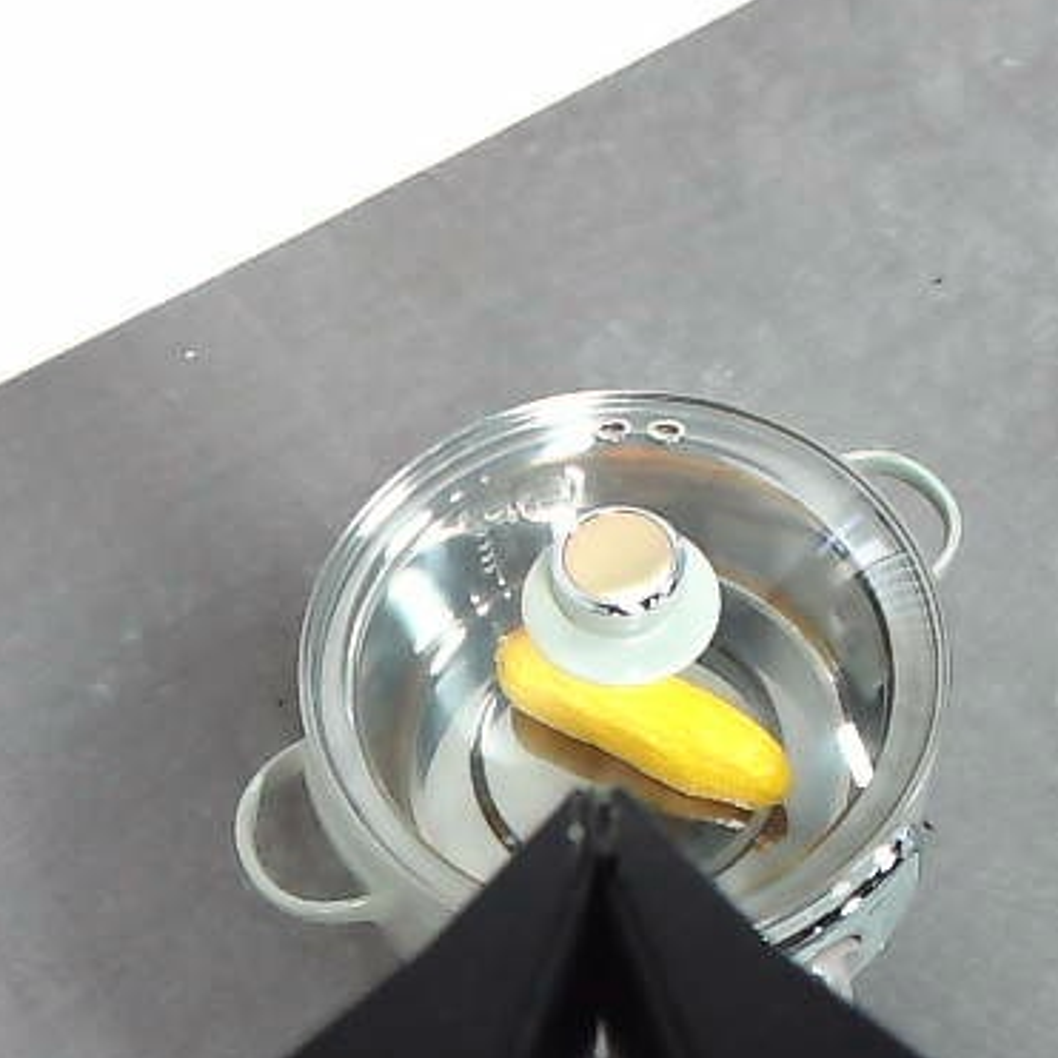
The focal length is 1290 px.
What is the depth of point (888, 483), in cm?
69.6
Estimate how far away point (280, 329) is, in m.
0.781
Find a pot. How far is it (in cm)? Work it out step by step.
Position in the image: (420, 771)
Edge pixels: (299, 653), (941, 709)
Size in the image = √((941 − 299)² + (709 − 653)²) = 644 px
Actual size ≈ 24.0 cm
Distance from the camera = focal length × actual size / size in the image = 1290 × 24.0 / 644 = 48.1 cm
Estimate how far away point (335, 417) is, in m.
0.740
